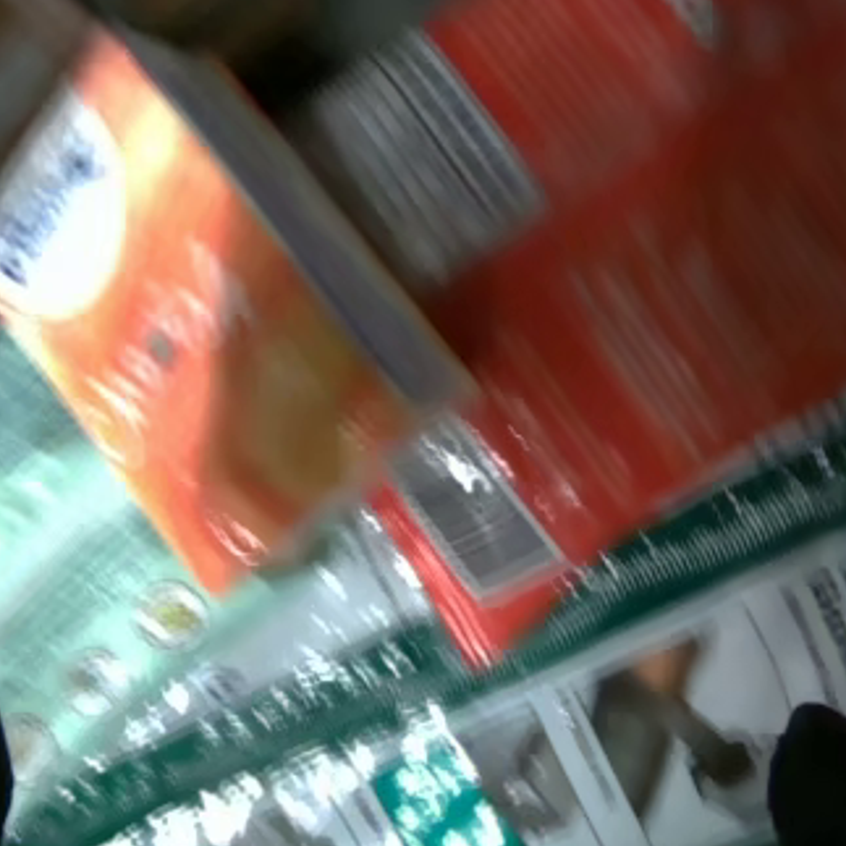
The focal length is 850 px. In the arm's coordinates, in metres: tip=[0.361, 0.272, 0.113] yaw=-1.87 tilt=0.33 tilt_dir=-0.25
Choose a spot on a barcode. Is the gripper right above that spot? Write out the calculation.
Barcode: at (472, 517)
Spot straight below the gripper: (385, 571)
Error right in the picture ~ 0.016 m
Error up in the picture ~ 0.014 m
Picture right, in the arm's axes = (cos(yaw), sin(yaw)) = (cos(-1.87), sin(-1.87)) = (-0.295, -0.956)
Picture up, in the arm's axes = (-sin(yaw), cos(yaw)) = (0.956, -0.295)
Move = error right * picture right + error up * picture up = 0.016 * (-0.295, -0.956) + 0.014 * (0.956, -0.295) = (0.009, -0.019) m
Target = tip + move = (0.361, 0.272) + (0.009, -0.019) = (0.370, 0.253) m
Distance to move = sqrt(0.009**2 + (-0.019)**2) = 0.021 m
Lined up (within 0.02 m)? 0.021 >= 0.02, so no
